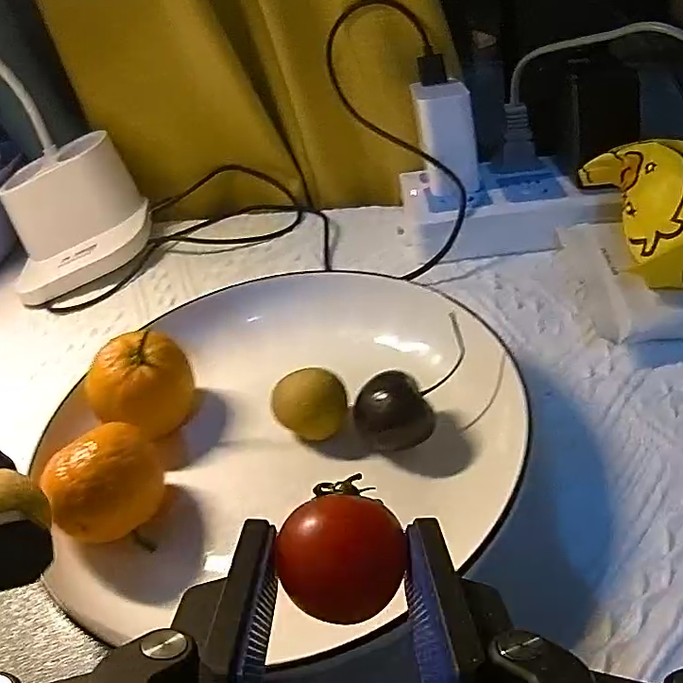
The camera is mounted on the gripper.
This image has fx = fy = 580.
relative to the white plate located at (x=233, y=466), is the red tomato located at (x=338, y=555) left or right in the picture?
Answer:
right
which direction in depth does the red tomato located at (x=338, y=555) travel to get to the white plate located at (x=233, y=466): farther from the camera or closer to it?
Answer:
farther
Does the red tomato located at (x=338, y=555) stay within the width that fits between gripper fingers opened to 5.1 cm?
Answer:
yes
